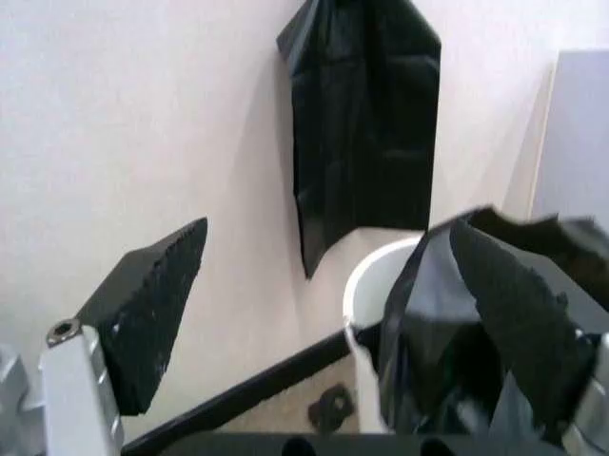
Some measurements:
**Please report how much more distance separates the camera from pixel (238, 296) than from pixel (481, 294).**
by 39.5 centimetres

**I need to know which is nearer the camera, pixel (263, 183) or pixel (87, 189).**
Pixel (87, 189) is nearer the lens.

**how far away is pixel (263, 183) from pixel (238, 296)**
Close to 14.3 centimetres.

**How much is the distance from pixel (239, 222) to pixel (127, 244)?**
Estimated: 15.2 centimetres.

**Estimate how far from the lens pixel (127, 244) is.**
Looks like 41.1 centimetres.

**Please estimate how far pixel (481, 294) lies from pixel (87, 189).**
Close to 42.8 centimetres.

